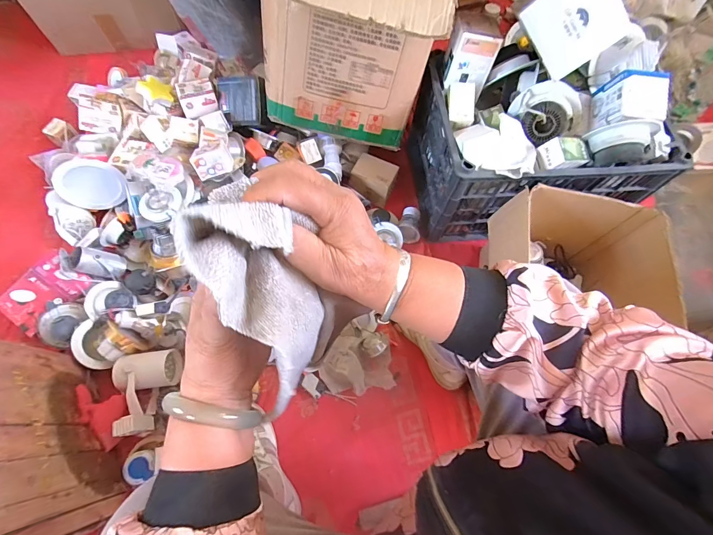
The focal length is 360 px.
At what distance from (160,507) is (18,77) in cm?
145.9

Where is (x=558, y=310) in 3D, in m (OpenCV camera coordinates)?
(0.159, 0.034, 0.280)

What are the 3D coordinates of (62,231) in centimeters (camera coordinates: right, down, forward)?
(-68.1, -8.4, 82.5)

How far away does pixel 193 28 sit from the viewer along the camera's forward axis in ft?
3.325

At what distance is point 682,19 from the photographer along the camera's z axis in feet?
3.848

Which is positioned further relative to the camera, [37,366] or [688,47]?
[688,47]

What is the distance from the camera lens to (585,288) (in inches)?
35.02

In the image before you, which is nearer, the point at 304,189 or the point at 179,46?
the point at 304,189

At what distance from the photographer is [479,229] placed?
939 millimetres

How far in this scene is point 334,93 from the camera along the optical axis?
2.524ft

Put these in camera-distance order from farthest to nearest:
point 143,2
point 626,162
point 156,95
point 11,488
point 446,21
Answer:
point 143,2
point 156,95
point 626,162
point 446,21
point 11,488

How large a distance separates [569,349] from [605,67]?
0.757 m

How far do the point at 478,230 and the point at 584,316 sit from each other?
27.52 inches

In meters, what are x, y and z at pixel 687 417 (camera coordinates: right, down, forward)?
(0.183, 0.083, 0.197)

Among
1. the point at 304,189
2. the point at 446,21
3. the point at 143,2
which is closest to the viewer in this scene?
the point at 304,189

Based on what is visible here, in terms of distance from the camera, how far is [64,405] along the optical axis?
0.611m

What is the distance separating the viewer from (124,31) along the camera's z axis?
3.605 feet

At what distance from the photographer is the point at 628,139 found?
67.8 cm

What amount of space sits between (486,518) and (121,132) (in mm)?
1066

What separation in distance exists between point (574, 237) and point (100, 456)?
105.7cm

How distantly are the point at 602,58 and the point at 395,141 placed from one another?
0.454 m

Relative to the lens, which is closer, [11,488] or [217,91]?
[11,488]

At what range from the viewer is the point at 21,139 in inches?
39.48
